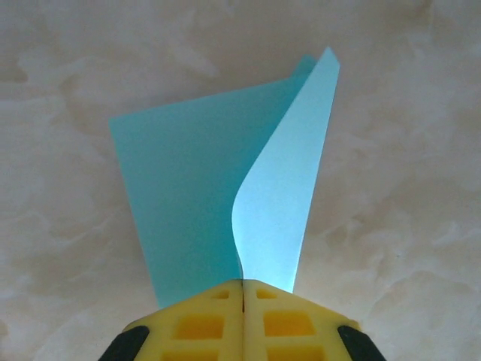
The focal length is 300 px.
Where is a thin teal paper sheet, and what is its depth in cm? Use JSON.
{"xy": [213, 165], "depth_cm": 11.2}
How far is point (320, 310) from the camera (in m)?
0.070
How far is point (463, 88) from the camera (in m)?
0.115
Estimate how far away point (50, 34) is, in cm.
10.7
